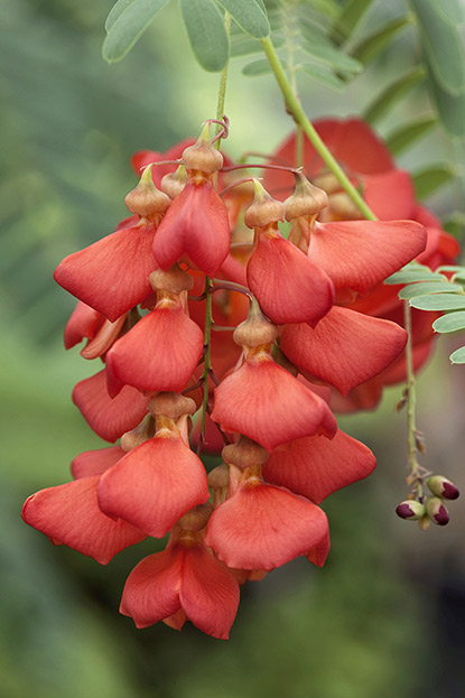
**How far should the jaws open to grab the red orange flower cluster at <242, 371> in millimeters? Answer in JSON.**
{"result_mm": 49}

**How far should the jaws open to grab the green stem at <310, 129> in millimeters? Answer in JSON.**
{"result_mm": 2}

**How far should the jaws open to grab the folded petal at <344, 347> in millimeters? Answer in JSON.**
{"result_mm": 13}

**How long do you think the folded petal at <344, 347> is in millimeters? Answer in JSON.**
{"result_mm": 19}

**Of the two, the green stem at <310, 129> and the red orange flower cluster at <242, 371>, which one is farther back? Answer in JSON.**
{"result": "green stem"}

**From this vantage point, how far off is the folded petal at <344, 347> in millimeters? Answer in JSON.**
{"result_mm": 183}

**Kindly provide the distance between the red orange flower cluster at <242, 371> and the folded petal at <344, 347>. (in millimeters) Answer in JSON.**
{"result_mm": 16}

